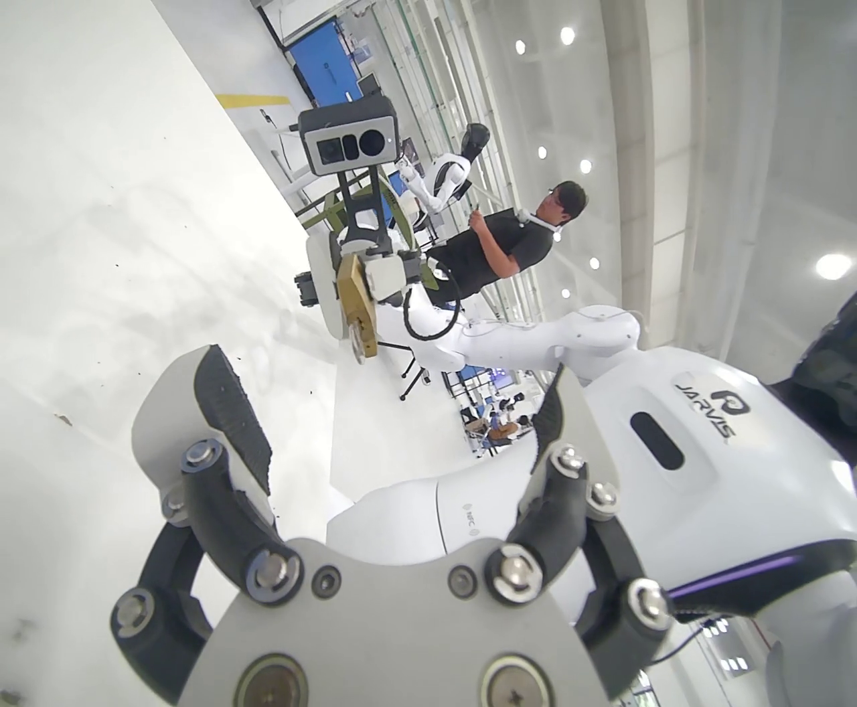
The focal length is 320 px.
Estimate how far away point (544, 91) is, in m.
3.98
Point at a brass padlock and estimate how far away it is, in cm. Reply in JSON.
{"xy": [351, 294], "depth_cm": 14.9}
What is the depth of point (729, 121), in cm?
237.5
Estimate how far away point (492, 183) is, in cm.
534.8
